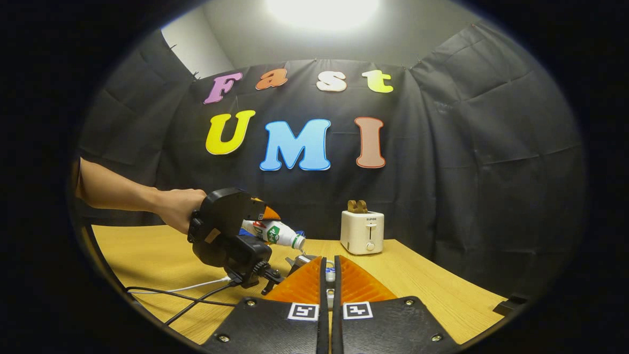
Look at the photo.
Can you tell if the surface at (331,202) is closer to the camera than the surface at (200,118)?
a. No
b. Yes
b. Yes
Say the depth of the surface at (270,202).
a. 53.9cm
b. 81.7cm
b. 81.7cm
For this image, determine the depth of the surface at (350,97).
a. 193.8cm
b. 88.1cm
b. 88.1cm
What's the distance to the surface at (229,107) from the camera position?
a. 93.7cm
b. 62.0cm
a. 93.7cm
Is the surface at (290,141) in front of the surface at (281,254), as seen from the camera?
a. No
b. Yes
a. No
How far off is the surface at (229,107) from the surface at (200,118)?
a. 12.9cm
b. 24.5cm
b. 24.5cm
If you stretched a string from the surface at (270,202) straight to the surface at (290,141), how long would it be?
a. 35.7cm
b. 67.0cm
a. 35.7cm
